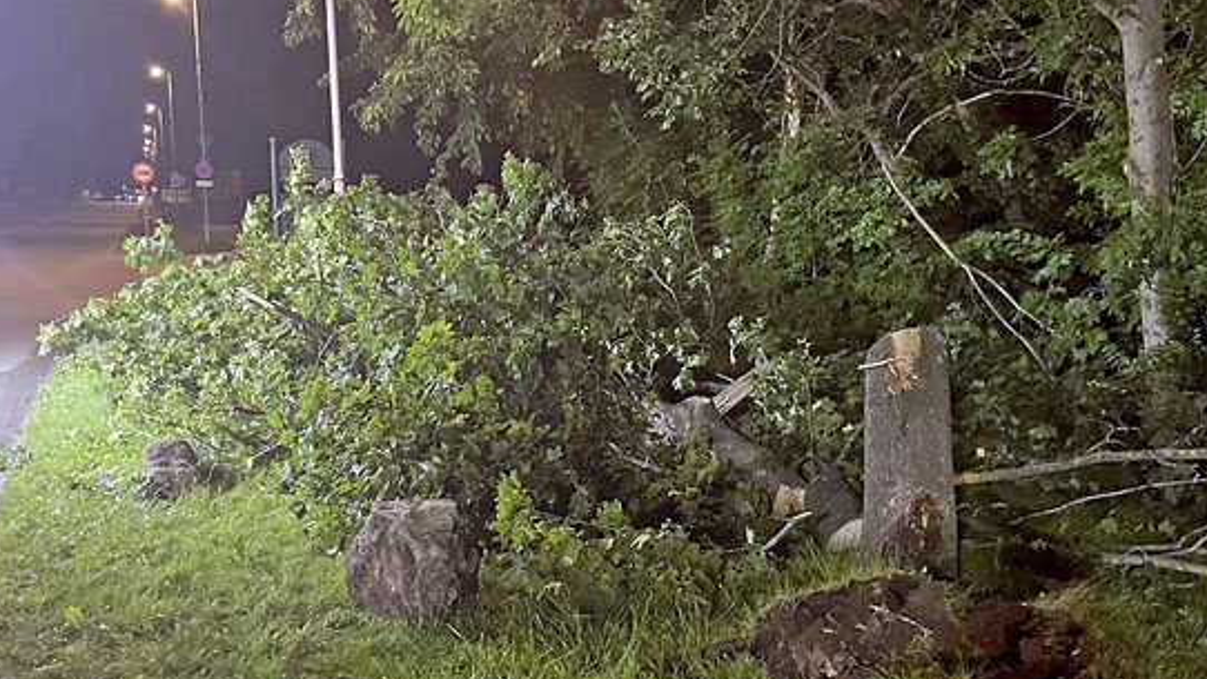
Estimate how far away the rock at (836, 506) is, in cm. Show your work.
Edges: (835, 474), (835, 545)
Physical span ~ 30.1 cm
Apparent span = 545 - 474 = 71 px
Focal length ~ 1310 px
Depth = focal length * physical span / apparent span = 1310 * 30.1 / 71 = 555.4 cm
